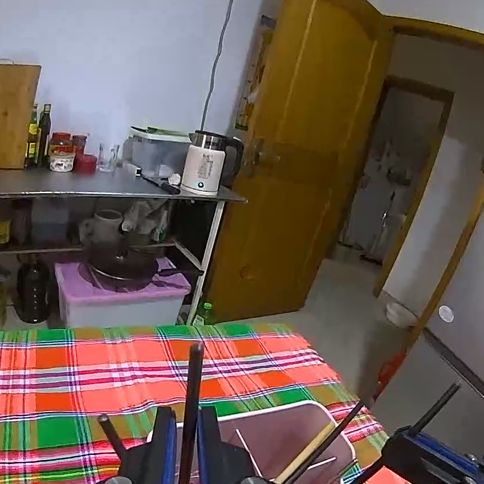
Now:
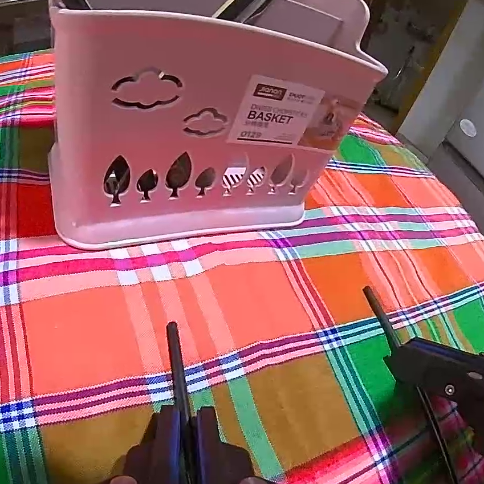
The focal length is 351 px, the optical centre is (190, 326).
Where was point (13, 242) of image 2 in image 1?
out of view
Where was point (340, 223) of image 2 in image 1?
out of view
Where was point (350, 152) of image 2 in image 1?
hidden
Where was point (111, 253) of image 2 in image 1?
out of view
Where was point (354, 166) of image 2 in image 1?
out of view
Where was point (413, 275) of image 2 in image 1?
out of view
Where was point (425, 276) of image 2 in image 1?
out of view
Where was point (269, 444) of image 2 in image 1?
out of view
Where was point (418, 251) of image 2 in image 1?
out of view
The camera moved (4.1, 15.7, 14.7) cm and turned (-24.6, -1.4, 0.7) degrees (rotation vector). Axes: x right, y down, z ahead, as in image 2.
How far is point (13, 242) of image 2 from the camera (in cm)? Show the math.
In image 1: out of view, so can't triangulate
Depth by eye: about 15.0 cm
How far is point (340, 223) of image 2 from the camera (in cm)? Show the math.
In image 1: out of view, so can't triangulate
Depth by eye: about 20.8 cm
